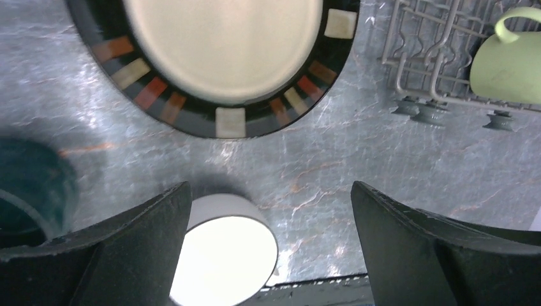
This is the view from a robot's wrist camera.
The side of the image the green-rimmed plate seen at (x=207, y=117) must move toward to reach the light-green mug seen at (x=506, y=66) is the right.
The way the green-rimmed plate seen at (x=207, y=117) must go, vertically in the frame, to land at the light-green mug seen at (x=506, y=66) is up.
